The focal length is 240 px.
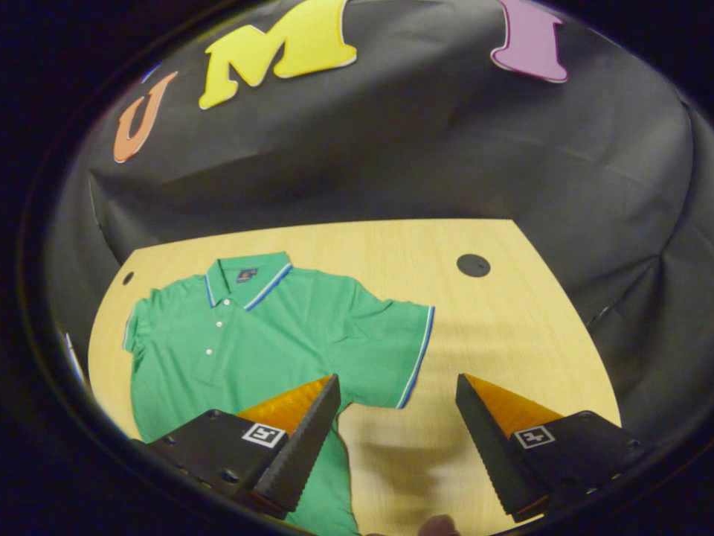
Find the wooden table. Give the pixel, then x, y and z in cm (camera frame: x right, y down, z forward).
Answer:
(519, 336), at (19.0, 9.3, 22.6)

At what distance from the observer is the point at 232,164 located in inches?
16.15

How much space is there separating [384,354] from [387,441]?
11.0 cm

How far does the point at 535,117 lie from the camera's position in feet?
0.798

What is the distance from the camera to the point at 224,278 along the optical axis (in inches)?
14.76

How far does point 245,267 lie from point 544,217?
1.955 ft

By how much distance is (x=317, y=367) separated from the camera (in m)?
0.243

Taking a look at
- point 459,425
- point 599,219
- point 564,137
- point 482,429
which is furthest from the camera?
point 599,219

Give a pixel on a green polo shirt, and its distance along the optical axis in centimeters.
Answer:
[259,350], 25.5 centimeters

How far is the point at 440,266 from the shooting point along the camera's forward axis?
0.347 m

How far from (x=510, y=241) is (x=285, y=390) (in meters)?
0.447

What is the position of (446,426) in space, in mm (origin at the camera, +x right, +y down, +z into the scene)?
(75, 169, 166)

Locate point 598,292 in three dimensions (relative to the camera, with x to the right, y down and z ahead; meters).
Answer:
(0.597, 0.066, 0.364)

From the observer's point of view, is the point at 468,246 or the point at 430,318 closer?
the point at 430,318

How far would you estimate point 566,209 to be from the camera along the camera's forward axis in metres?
0.330

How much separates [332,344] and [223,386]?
15.6 centimetres

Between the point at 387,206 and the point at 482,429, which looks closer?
the point at 482,429

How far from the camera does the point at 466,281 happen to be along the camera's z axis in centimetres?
31.5

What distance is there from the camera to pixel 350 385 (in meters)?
0.219
